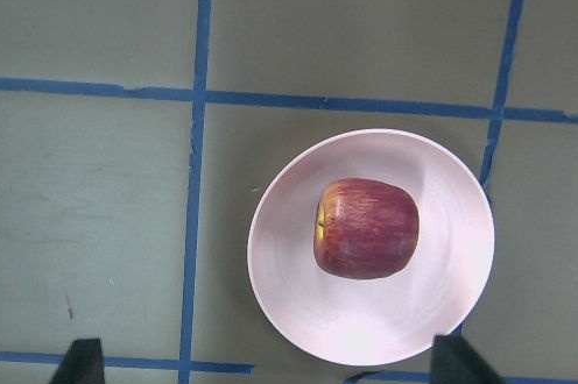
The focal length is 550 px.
Is this statement false or true: the small pink bowl at x=383, y=320 is smaller than the apple in real life?
=> false
Photographed from the same distance, which would take up more pixels in the image, the apple or the small pink bowl at x=383, y=320?
=> the small pink bowl
